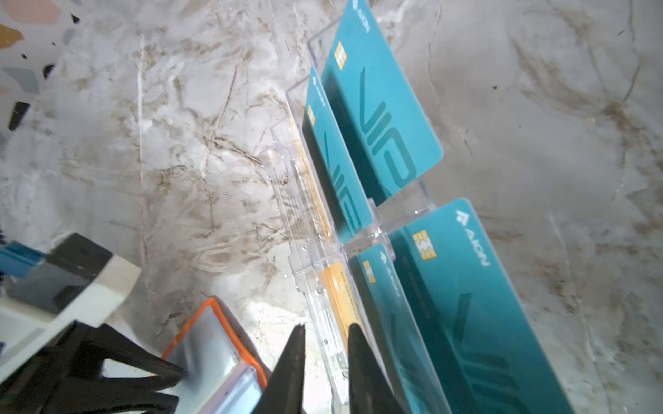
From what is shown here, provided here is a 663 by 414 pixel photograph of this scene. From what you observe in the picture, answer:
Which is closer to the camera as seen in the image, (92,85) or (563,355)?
(563,355)

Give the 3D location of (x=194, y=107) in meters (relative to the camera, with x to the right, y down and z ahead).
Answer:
(-0.156, -0.107, 0.271)

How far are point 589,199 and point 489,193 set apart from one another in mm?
58

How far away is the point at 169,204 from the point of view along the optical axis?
259mm

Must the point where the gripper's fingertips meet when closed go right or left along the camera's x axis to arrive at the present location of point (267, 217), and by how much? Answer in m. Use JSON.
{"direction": "left", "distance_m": 0.057}

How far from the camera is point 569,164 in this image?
162mm

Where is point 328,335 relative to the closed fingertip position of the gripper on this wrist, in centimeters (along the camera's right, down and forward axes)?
(0.1, 4.9, 9.5)

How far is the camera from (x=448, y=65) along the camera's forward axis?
19.6 cm

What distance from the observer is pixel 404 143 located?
9.4 cm

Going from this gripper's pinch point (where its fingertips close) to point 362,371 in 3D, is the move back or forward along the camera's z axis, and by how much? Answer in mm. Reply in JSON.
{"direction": "back", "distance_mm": 26}

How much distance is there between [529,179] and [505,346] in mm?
141

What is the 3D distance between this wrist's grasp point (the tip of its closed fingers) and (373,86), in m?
0.103

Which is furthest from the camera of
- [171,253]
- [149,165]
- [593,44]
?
[149,165]

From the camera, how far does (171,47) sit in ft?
0.982

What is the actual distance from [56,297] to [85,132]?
304 millimetres

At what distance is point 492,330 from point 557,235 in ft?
0.427

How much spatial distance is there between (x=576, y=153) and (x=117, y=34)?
0.550 meters

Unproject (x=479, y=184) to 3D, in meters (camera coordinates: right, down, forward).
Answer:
(0.115, -0.014, 0.176)

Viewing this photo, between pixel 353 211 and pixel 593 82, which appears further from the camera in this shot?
pixel 593 82

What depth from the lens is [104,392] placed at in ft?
0.517

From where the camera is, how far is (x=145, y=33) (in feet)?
1.049

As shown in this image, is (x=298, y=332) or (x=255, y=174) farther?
(x=255, y=174)

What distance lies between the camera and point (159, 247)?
25.4 centimetres

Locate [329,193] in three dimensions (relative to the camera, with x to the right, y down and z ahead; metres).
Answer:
(0.001, -0.006, 0.136)

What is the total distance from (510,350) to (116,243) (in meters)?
0.368

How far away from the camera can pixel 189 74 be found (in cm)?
28.2

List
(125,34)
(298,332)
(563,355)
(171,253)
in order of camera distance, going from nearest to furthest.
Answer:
(298,332) < (563,355) < (171,253) < (125,34)
